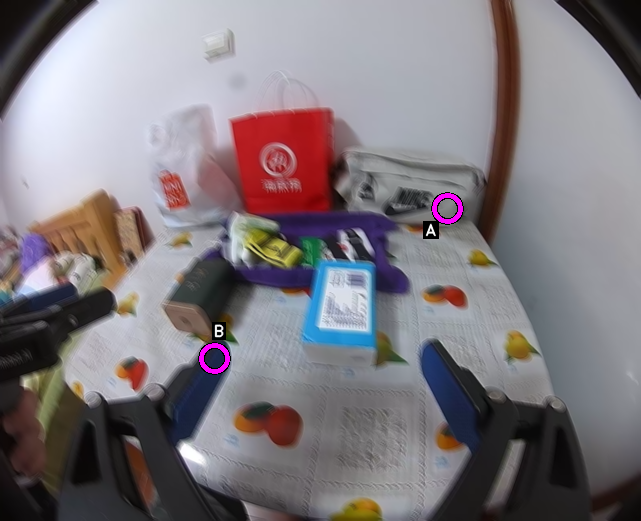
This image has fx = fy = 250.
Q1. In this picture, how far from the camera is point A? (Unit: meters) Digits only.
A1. 0.542

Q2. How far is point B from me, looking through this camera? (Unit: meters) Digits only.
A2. 0.095

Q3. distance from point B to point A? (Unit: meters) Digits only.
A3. 0.597

